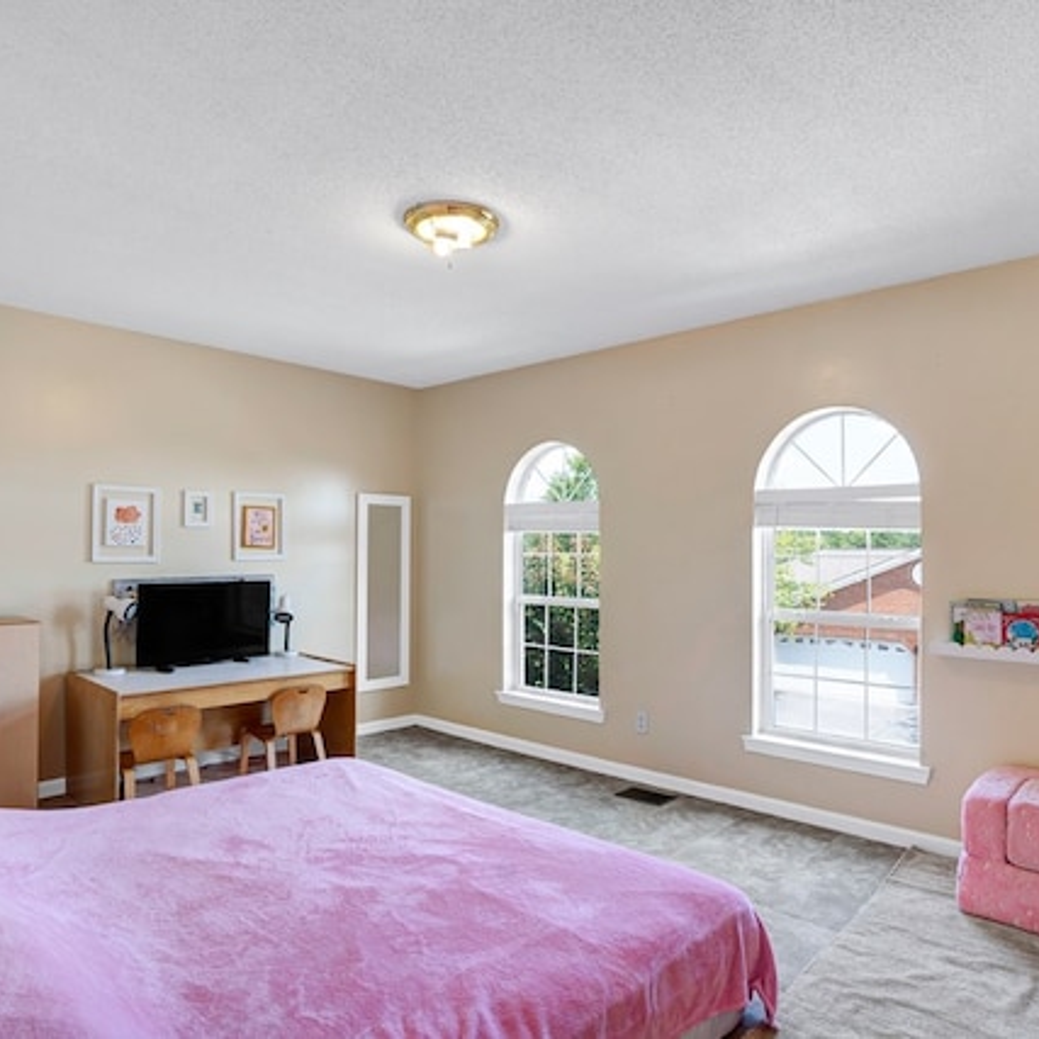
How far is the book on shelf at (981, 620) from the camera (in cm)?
335.5
